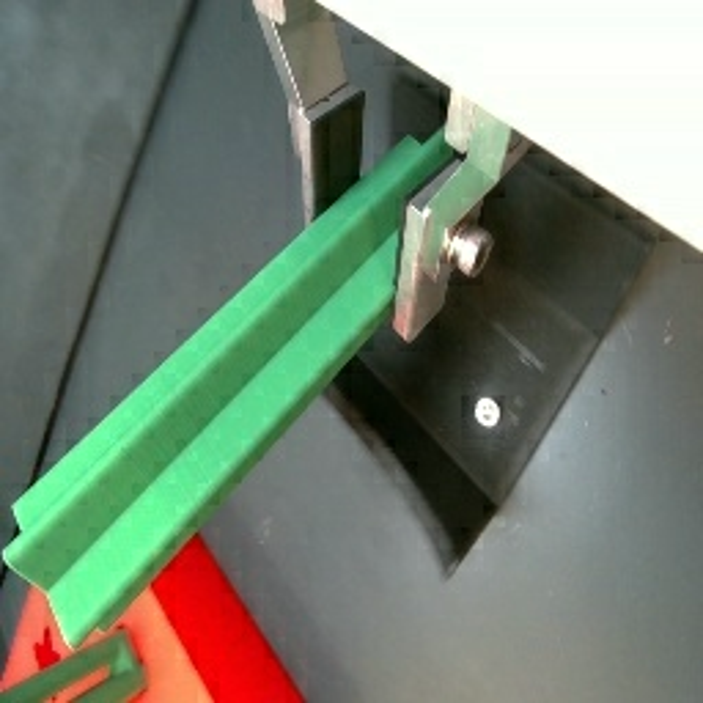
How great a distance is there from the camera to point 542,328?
0.190 metres

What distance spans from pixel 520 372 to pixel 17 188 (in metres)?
0.376

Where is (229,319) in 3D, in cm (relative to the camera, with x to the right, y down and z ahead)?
(-3.5, -0.8, 13.2)

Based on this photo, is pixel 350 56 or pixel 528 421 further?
pixel 350 56

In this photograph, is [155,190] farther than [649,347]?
Yes

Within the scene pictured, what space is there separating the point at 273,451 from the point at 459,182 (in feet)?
0.628

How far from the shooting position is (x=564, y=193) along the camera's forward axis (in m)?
0.177

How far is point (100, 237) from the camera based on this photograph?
35.6cm

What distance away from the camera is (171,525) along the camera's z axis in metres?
0.117

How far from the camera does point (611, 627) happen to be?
179 millimetres

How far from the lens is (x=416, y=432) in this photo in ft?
0.668

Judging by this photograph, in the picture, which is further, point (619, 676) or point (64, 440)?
point (64, 440)

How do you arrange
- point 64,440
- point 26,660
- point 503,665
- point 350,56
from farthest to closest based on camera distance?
point 64,440
point 26,660
point 350,56
point 503,665

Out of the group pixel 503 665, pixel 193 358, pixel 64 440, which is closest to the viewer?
pixel 193 358

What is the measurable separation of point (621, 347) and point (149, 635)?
0.273 m

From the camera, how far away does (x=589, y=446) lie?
0.185m

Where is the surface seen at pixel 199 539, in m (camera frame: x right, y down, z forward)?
(-0.101, 0.097, 0.299)

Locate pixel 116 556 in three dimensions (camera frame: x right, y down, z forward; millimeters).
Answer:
(-61, 41, 115)

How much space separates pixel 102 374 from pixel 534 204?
1.140ft

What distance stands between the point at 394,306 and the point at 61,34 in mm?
316

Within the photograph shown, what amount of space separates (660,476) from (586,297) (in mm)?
62

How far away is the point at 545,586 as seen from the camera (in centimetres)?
19.2

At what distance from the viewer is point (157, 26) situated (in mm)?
317
